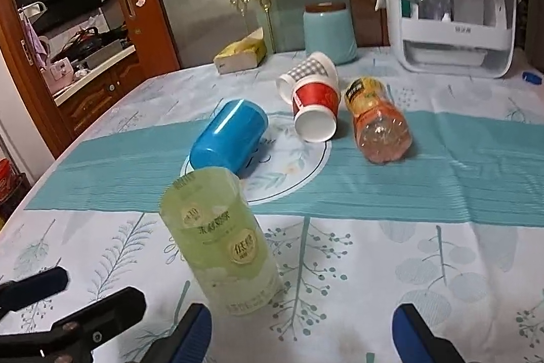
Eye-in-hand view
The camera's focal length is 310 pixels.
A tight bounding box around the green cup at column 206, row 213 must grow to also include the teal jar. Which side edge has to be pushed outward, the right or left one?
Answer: Right.
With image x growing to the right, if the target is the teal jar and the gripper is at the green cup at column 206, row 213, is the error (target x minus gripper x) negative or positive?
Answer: Positive.
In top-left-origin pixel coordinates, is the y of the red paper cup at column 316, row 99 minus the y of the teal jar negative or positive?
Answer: Positive.
